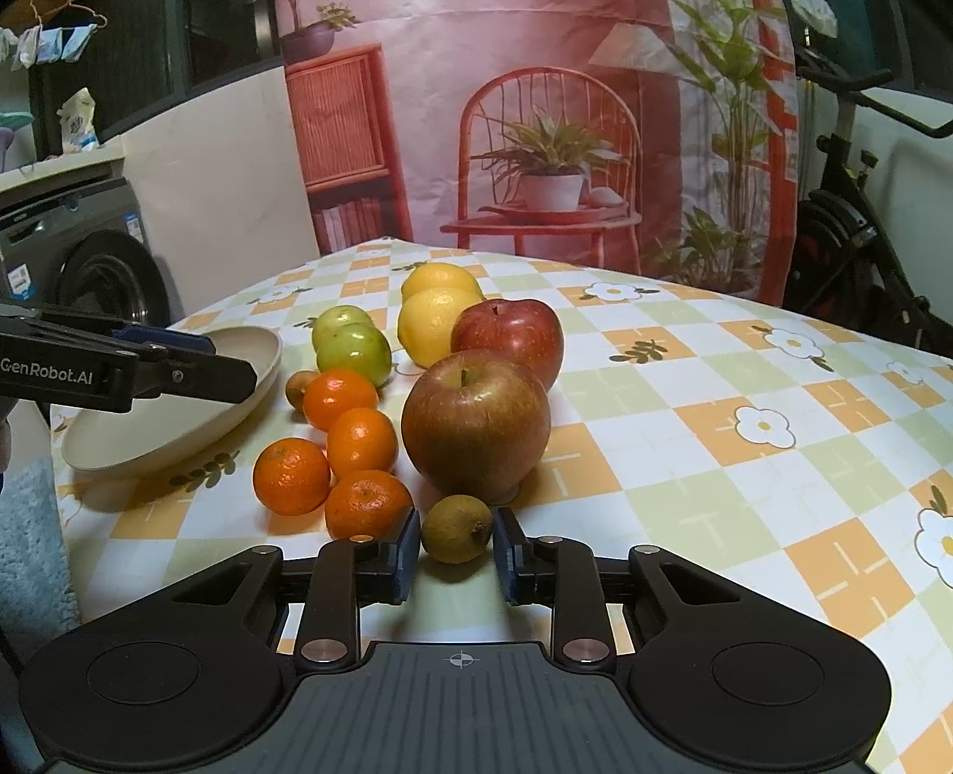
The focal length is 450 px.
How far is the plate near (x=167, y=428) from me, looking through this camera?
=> 28 cm from the camera.
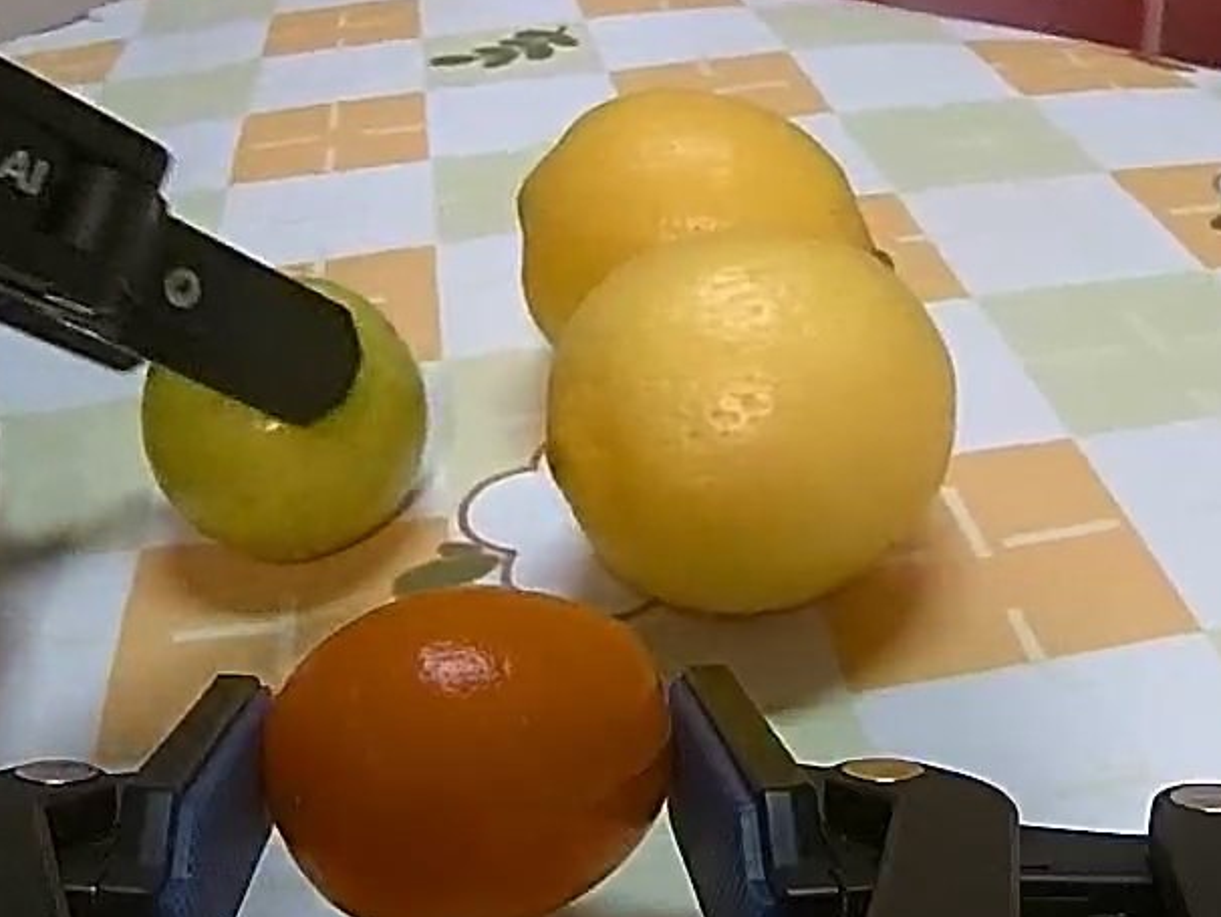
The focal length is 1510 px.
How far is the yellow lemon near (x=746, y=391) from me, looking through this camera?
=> 20 cm from the camera.
